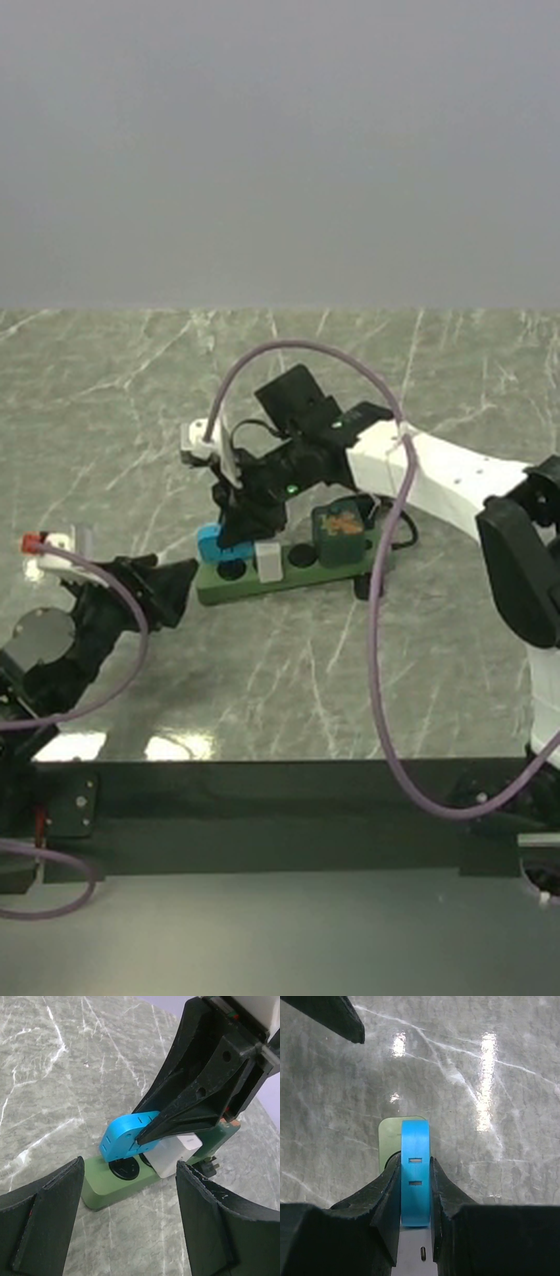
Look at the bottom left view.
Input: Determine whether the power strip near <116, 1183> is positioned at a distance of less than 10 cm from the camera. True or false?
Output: False
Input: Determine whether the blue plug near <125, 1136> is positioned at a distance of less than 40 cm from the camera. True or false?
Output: True
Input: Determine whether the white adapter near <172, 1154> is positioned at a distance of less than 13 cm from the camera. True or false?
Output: False
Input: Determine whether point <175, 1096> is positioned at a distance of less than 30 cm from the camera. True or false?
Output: True
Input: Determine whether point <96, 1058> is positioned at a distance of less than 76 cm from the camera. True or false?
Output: True
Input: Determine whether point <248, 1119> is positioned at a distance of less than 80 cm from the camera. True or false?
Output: True
